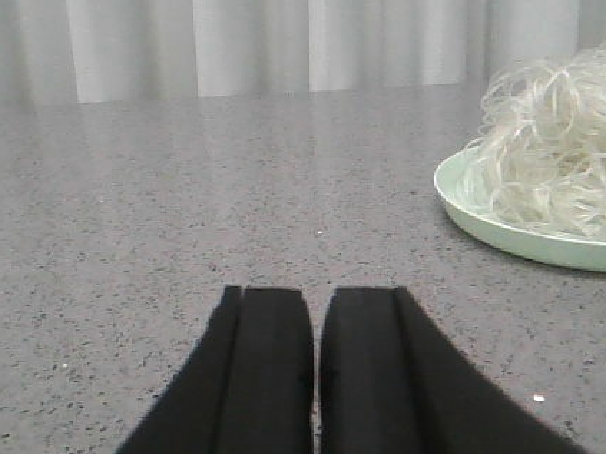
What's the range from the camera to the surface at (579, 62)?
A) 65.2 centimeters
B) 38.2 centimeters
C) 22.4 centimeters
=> B)
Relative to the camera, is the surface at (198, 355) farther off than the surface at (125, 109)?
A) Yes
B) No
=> B)
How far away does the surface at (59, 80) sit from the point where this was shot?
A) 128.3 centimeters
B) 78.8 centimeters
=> B)
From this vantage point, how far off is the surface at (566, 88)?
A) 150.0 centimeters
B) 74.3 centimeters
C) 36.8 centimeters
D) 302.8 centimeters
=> C)
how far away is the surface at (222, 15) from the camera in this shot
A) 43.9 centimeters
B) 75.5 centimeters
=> B)
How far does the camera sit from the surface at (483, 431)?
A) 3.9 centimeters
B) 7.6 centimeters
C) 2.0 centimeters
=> B)
